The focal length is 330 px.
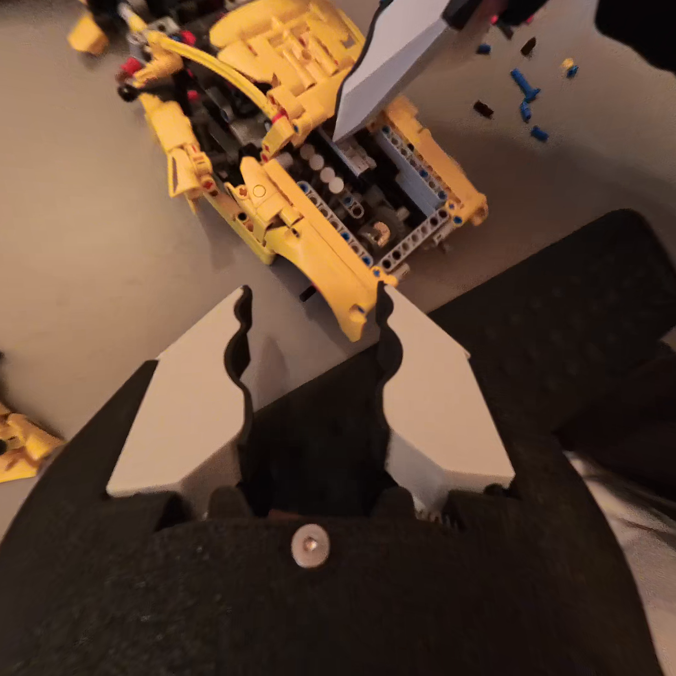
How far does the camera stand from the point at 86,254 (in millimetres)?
162

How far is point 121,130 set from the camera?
6.89 inches

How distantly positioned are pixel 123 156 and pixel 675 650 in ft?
1.183

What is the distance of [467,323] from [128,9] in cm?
25.7

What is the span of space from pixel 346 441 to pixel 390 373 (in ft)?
0.251

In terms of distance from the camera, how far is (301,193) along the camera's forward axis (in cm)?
15.2

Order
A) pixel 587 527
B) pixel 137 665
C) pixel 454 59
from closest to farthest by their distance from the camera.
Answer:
pixel 137 665, pixel 587 527, pixel 454 59

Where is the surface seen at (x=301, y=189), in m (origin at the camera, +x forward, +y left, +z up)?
(0.152, 0.018, 0.071)

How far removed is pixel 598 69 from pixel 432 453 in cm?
44.5

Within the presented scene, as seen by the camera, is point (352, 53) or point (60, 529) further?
point (352, 53)

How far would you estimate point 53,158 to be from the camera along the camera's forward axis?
0.532ft

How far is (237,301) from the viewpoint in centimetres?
11.4

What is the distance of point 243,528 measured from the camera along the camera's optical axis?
0.053 m

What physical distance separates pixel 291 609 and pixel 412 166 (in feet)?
0.622

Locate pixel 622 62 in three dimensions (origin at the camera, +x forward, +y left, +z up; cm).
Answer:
(33.3, -28.7, 28.0)

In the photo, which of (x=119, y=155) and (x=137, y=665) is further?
(x=119, y=155)

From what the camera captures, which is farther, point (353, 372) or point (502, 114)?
point (502, 114)

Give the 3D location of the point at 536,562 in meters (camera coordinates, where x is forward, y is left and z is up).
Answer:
(0.056, -0.031, -0.035)

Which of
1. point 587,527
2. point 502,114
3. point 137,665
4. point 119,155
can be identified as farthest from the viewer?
point 502,114

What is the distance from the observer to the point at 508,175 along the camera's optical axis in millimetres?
261

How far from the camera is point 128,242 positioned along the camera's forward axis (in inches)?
6.66

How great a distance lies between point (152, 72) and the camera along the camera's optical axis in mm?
141

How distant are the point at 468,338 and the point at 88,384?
0.208 meters
